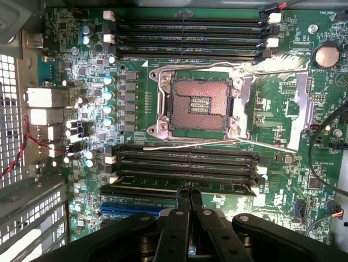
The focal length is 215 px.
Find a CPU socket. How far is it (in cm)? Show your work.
Pixel: (199, 104)
Edges: (169, 104), (229, 106)
Size in pixels = √((229 - 169)² + (106 - 104)²) = 60 px
Physical size ≈ 5.9 cm
Depth = focal length · physical size / size in pixels = 215 · 5.9 / 60 = 21.1 cm
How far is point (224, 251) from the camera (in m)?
0.074
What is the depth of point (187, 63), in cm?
20.9
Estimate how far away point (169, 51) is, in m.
0.206
